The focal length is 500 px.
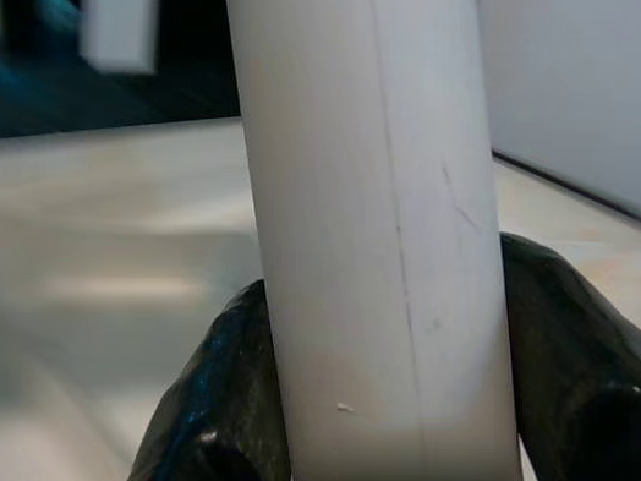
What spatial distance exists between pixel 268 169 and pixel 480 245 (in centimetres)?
3.1

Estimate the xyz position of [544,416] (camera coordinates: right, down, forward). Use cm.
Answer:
(2.9, 2.3, 6.3)

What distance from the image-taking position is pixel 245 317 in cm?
7.2

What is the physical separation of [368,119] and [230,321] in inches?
1.36

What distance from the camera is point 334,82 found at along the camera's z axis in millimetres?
63

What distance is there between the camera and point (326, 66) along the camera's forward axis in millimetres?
63

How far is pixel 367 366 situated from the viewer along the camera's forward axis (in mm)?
67

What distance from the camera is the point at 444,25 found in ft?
0.21

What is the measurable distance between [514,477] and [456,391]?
0.049 feet

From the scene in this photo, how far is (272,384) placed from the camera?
7.1 centimetres

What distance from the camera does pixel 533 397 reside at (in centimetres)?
6.6

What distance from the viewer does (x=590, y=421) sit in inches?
2.26

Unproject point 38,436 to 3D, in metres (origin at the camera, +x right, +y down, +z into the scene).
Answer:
(-0.088, 0.061, 0.159)

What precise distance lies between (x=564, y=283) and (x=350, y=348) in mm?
30

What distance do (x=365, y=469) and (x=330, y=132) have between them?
0.05m

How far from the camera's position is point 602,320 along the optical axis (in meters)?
0.06

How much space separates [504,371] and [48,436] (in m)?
0.15

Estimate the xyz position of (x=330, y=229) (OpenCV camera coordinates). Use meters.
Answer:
(0.001, -0.002, 0.066)
